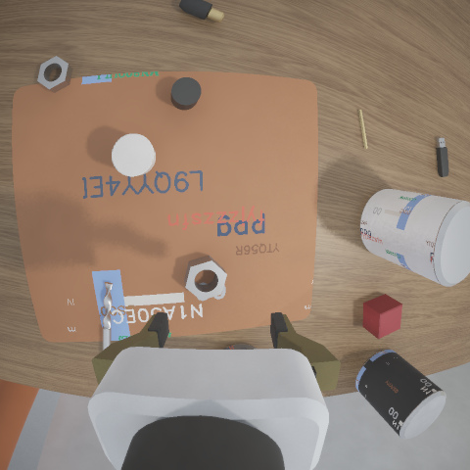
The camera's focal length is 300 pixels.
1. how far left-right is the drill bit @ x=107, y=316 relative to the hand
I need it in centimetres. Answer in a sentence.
The lateral move that lines the hand up with the drill bit @ x=107, y=316 is 10.5 cm left.
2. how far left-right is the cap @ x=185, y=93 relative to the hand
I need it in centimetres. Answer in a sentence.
The lateral move that lines the hand up with the cap @ x=185, y=93 is 2.8 cm left.
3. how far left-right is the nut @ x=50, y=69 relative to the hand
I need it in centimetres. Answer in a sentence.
The lateral move that lines the hand up with the nut @ x=50, y=69 is 14.4 cm left.
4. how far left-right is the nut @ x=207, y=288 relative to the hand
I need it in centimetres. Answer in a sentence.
The lateral move that lines the hand up with the nut @ x=207, y=288 is 1.5 cm left.
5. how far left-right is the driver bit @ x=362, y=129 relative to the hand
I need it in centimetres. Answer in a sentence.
The lateral move that lines the hand up with the driver bit @ x=362, y=129 is 13.8 cm right.
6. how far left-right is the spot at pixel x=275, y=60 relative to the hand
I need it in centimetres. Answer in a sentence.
The lateral move that lines the hand up with the spot at pixel x=275, y=60 is 4.7 cm right.
